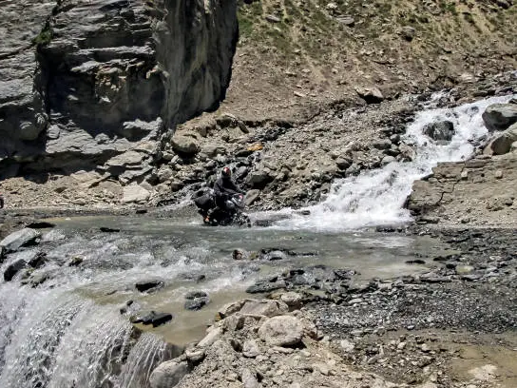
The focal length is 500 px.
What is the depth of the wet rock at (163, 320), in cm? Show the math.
Opposite edges: (151, 323), (172, 314)
True size ≈ 36.0 cm
Size in the image = √((172 − 151)² + (323 − 314)²) = 23 px
Distance from the camera = focal length × true size ÷ size in the image = 500 × 36.0 ÷ 23 = 782.6 cm
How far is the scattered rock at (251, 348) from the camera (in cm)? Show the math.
Opposite edges: (251, 339), (251, 357)
True size ≈ 23.2 cm
Size in the image = 357 − 339 = 18 px
Distance from the camera = focal length × true size ÷ size in the image = 500 × 23.2 ÷ 18 = 644.4 cm
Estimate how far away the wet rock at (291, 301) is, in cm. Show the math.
Opposite edges: (279, 299), (302, 299)
True size ≈ 36.5 cm
Size in the image = 302 − 279 = 23 px
Distance from the camera = focal length × true size ÷ size in the image = 500 × 36.5 ÷ 23 = 793.5 cm
